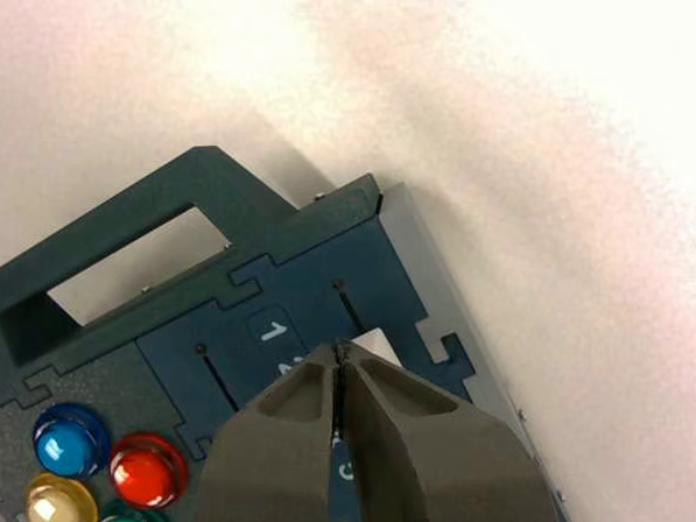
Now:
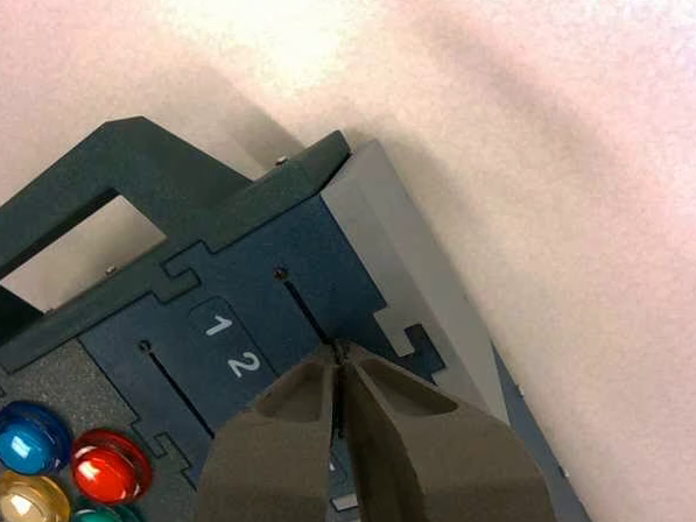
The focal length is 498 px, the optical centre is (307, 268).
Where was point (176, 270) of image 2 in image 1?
[241, 279]
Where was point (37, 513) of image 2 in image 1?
[65, 519]
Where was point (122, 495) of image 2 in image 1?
[157, 500]
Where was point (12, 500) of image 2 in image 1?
[37, 506]
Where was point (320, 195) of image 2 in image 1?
[377, 217]
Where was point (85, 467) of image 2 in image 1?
[122, 471]
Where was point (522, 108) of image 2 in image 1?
[526, 164]
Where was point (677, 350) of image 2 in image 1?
[658, 383]
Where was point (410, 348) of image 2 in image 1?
[445, 356]
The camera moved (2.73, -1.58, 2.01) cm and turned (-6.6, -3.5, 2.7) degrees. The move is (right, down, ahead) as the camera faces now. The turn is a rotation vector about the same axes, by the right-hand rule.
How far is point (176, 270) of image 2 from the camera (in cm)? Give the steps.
In image 1: (241, 279)
Lens distortion: small
Corrected for the turn = (241, 279) rotated by (6.6, 3.5, -2.7) degrees = (271, 224)
Parallax in x = 271 - 176 = 95 px
Pixels from centre = 271 - 307 = -36 px
Depth = (focal length * move right - pixels from centre * move ahead) / parallax = (498 * 2.73 - (-36) * 2.01) / 95 = (1359.54 - (-72.36)) / 95 = 1431.9 / 95 = 15.1 cm
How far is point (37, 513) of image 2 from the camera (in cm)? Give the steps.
In image 1: (65, 519)
Lens distortion: small
Corrected for the turn = (65, 519) rotated by (6.6, 3.5, -2.7) degrees = (122, 455)
Parallax in x = 122 - 37 = 85 px
Pixels from centre = 122 - 307 = -185 px
Depth = (focal length * move right - pixels from centre * move ahead) / parallax = (498 * 2.73 - (-185) * 2.01) / 85 = (1359.54 - (-371.85)) / 85 = 1731.39 / 85 = 20.4 cm
